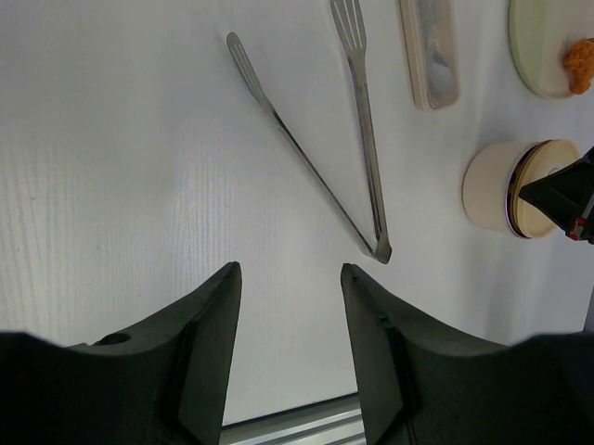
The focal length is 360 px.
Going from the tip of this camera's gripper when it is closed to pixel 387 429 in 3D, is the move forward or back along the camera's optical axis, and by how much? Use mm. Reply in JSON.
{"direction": "back", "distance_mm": 67}

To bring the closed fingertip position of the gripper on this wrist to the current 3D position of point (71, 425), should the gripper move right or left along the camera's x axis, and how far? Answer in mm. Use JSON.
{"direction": "left", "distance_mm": 25}

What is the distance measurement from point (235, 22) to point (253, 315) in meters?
0.27

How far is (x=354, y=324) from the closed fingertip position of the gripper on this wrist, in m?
0.04

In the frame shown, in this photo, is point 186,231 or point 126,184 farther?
point 186,231

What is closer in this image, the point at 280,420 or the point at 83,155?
the point at 83,155

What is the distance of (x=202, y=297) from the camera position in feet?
0.34

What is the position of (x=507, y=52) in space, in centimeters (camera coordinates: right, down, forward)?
(25.7, -21.4, 44.1)

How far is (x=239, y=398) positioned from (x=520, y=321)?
464 millimetres

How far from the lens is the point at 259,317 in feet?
1.20

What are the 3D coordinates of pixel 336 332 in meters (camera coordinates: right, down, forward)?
(0.043, 0.122, 0.413)

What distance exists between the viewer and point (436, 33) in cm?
36.9

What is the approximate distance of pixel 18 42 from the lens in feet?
0.79

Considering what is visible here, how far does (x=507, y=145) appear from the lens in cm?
42.6

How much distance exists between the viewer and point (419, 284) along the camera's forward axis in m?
0.46

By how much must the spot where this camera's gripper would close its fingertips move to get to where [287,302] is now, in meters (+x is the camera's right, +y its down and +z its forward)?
(-0.010, 0.060, 0.226)

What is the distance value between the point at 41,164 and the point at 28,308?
110mm

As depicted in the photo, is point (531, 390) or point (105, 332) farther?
point (105, 332)

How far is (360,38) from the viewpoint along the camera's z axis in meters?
0.35

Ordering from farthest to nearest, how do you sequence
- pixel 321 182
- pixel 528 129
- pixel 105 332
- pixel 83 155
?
pixel 528 129 → pixel 321 182 → pixel 105 332 → pixel 83 155

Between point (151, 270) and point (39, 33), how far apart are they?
18.8 centimetres

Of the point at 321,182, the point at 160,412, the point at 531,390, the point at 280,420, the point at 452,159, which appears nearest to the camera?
the point at 531,390

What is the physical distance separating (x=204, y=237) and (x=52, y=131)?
13.9 centimetres

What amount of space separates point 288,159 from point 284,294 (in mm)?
136

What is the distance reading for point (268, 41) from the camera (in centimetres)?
31.2

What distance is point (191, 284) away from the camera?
1.069ft

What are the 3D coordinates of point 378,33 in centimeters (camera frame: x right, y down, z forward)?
(7.9, -19.1, 35.7)
